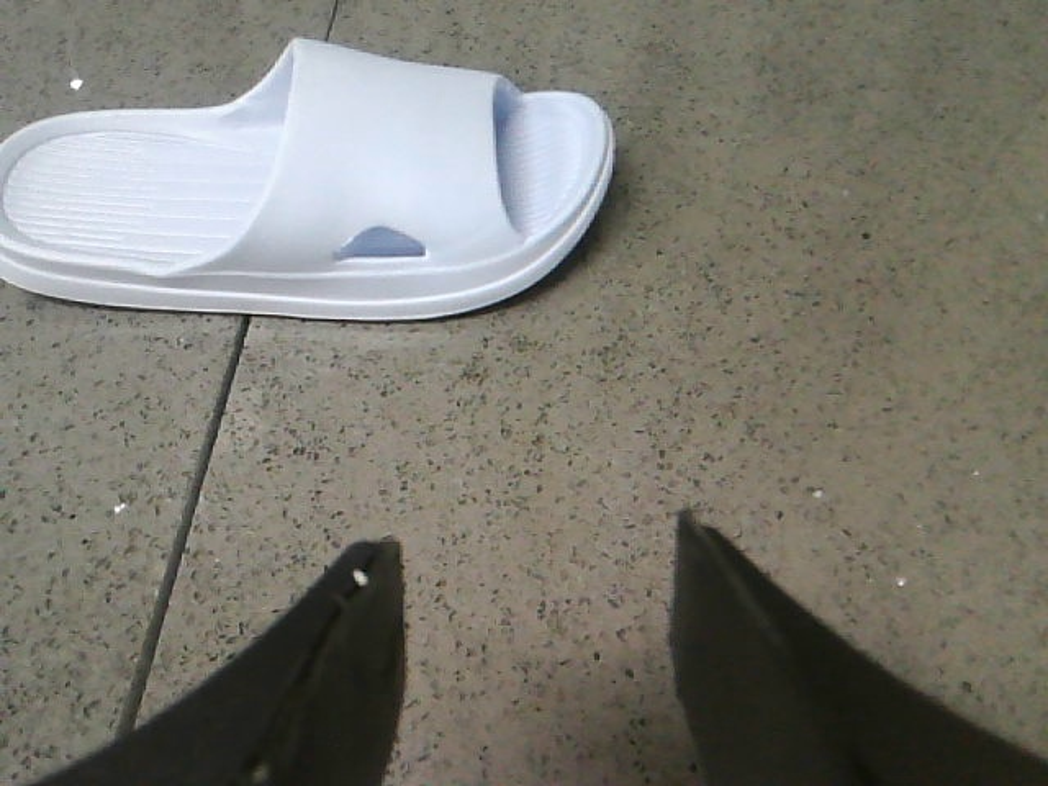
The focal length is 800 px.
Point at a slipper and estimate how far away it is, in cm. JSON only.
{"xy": [369, 187], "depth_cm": 27.4}
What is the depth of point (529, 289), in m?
0.308
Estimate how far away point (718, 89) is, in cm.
37.3
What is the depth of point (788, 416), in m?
0.275
